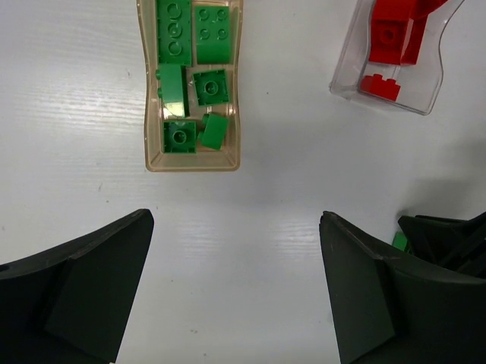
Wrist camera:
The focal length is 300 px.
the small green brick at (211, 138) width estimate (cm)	2.0
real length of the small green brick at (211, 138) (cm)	3.1
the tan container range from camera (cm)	28.3
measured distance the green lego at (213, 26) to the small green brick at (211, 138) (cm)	10.0
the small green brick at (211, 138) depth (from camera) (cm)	28.3
